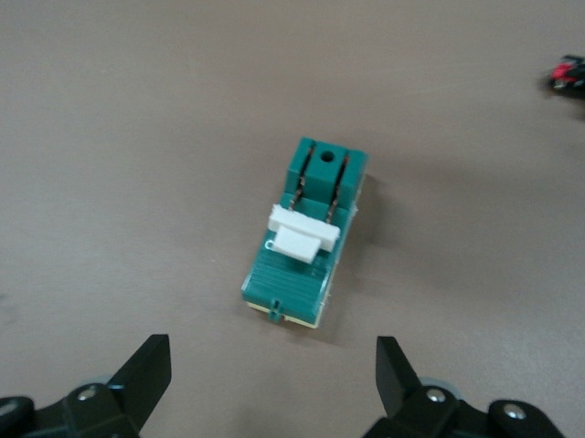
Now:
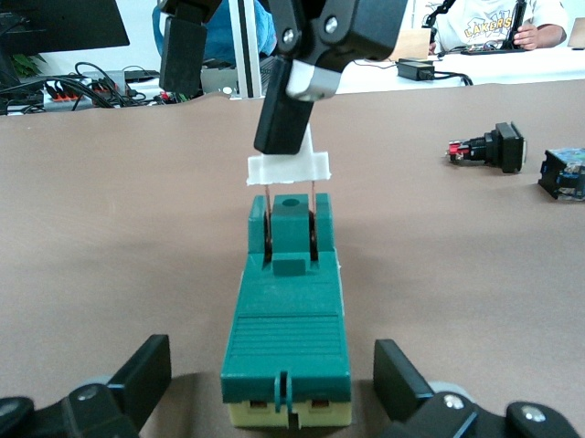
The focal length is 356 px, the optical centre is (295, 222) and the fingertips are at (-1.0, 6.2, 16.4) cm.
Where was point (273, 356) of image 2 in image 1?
[273, 287]
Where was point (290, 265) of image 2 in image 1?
[310, 213]
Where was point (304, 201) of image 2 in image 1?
[339, 158]
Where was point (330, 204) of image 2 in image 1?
[359, 169]
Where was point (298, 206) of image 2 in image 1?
[331, 163]
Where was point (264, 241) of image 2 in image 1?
[297, 184]
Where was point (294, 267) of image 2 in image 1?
[312, 216]
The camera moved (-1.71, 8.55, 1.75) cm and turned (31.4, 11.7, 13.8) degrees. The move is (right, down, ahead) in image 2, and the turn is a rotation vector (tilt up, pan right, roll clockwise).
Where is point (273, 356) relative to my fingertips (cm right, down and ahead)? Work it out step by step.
In image 1: (273, 287)
Lens distortion: small
With the camera's turn undone = (273, 287) rotated by (-31.4, -11.7, -13.8) degrees = (229, 562)
Parallax in y = 562 − 356 = 206 px
Pixels from centre = 562 − 222 = 340 px
Depth = (focal length × move down − pixels from centre × move ahead) / parallax = (356 × 8.55 − 340 × 1.75) / 206 = (3043.8 − 595) / 206 = 2448.8 / 206 = 11.9 cm
Right of the camera = (x − centre x) × depth / focal length = (273 − 295) × 11.9 / 356 = -0.7 cm
Down from the camera = (y − centre y) × depth / focal length = (356 − 222) × 11.9 / 356 = 4.5 cm
Offset = (right, down, depth) − fingertips = (-0.7, 4.5, 11.9) − (-1.0, 6.2, 16.4) = (0.3, -1.7, -4.5) cm
If I closed now, would that point be between the fingertips? no
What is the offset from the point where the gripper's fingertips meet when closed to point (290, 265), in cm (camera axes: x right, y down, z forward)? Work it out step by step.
In image 1: (310, 213)
Lens distortion: small
With the camera's turn undone = (310, 213) rotated by (-31.4, -11.7, -13.8) degrees = (256, 433)
Parallax in y = 433 − 265 = 168 px
Pixels from centre = 433 − 222 = 211 px
Depth = (focal length × move down − pixels from centre × move ahead) / parallax = (356 × 8.55 − 211 × 1.75) / 168 = (3043.8 − 369.25) / 168 = 2674.55 / 168 = 15.9 cm
Right of the camera = (x − centre x) × depth / focal length = (290 − 295) × 15.9 / 356 = -0.2 cm
Down from the camera = (y − centre y) × depth / focal length = (265 − 222) × 15.9 / 356 = 1.9 cm
Offset = (right, down, depth) − fingertips = (-0.2, 1.9, 15.9) − (-1.0, 6.2, 16.4) = (0.8, -4.3, -0.5) cm
If I closed now, would that point be between the fingertips? no
